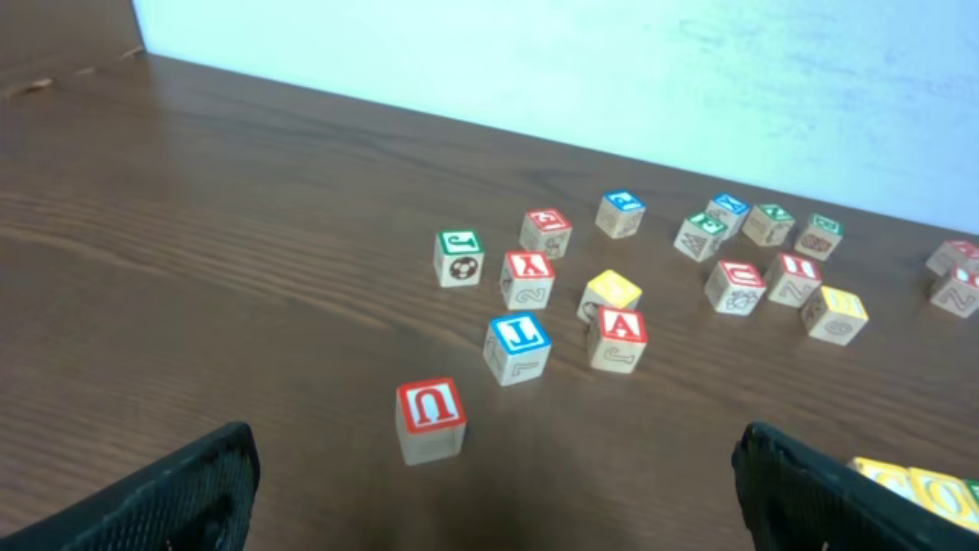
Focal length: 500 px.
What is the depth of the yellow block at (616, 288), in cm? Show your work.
Real size ≈ 2.8 cm
Edges: (600, 276), (631, 301)
Size in the image = √((631 − 600)² + (301 − 276)²) = 40 px
Depth = focal length × real size / size in the image = 500 × 2.8 / 40 = 35.0 cm
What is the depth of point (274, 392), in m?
0.28
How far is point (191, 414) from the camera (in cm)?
26.5
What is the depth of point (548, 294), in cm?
36.1
